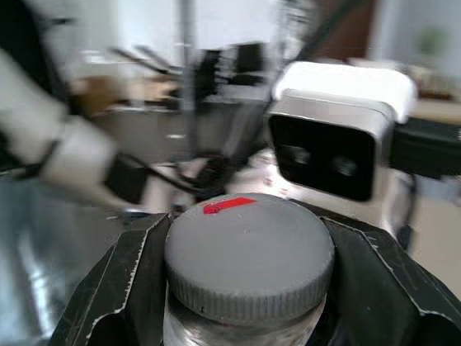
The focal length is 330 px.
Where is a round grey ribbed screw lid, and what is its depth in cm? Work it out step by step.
Pixel: (251, 263)
Endpoints: (166, 259), (331, 259)
Size in pixels = 331 - 166 = 165 px
Actual size ≈ 4.1 cm
Depth = focal length × actual size / size in pixels = 330 × 4.1 / 165 = 8.2 cm
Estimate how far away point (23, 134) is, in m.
0.229
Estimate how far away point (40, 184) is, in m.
0.260
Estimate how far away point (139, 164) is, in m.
0.293
